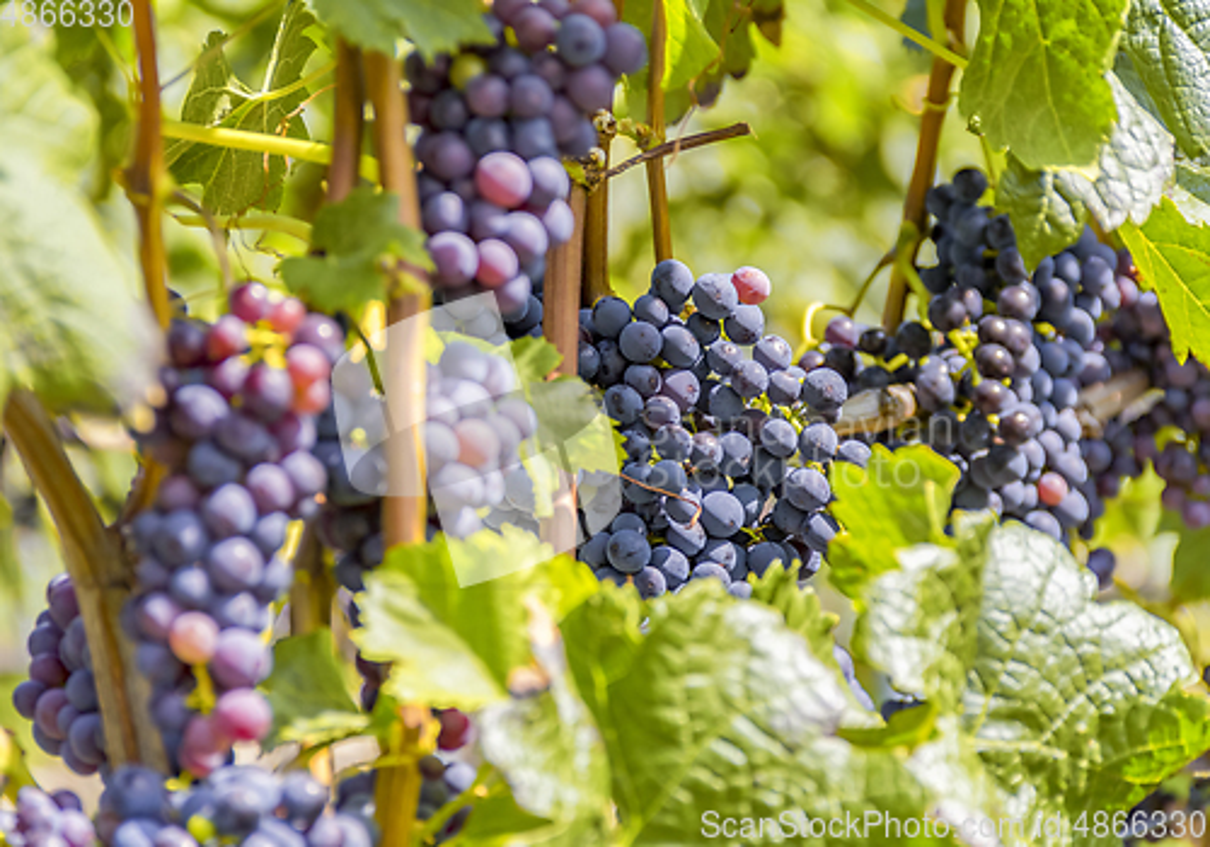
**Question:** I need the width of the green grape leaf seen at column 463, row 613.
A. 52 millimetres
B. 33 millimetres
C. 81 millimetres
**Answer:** C

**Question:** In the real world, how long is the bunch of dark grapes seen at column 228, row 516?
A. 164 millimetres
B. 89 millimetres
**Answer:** A

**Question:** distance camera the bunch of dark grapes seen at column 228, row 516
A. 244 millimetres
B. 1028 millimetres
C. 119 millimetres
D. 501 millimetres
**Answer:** D

